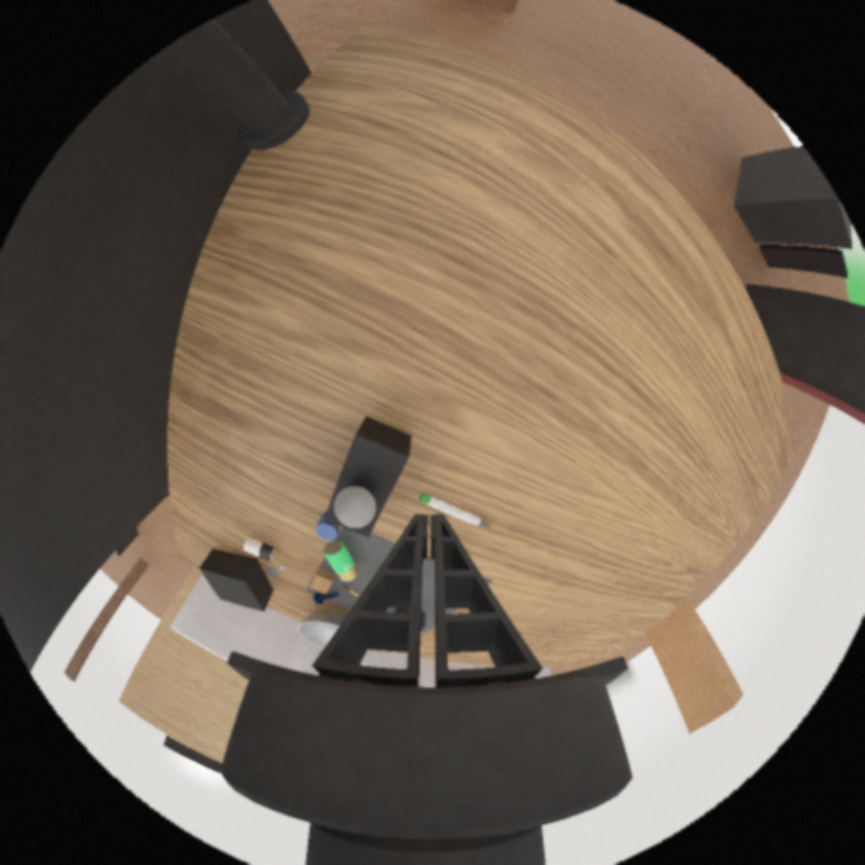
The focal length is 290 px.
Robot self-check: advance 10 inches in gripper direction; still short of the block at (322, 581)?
nope
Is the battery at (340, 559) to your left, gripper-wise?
yep
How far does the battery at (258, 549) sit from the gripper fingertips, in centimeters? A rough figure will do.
I estimate 40 centimeters.
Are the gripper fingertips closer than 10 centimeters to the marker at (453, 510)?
nope
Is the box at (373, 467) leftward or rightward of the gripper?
Left.
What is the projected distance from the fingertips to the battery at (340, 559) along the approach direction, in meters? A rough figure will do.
Roughly 0.16 meters ahead of the tips.
